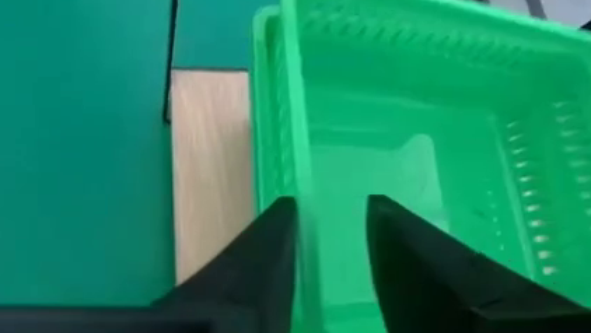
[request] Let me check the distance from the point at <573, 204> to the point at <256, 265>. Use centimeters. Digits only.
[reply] 20
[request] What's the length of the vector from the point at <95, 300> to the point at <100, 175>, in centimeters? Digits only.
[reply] 6
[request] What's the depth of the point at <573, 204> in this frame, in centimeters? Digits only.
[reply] 21
